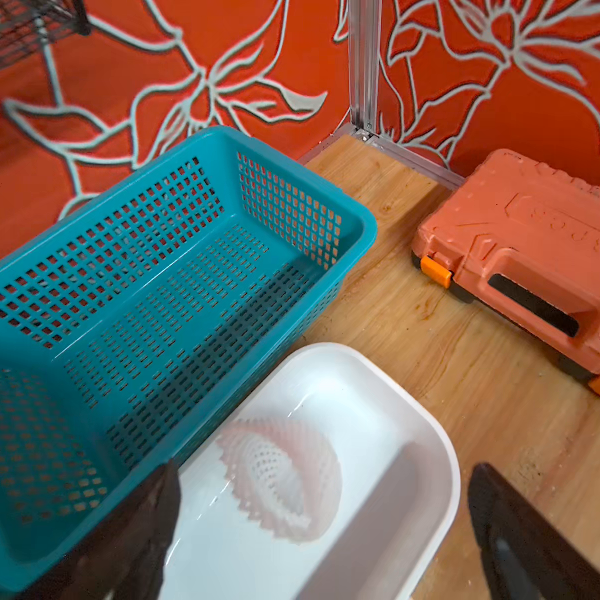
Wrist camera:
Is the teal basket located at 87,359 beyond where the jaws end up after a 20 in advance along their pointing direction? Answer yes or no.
no
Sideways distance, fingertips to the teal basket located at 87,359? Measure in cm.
26.4 cm to the left
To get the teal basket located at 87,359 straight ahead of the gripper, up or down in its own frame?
down
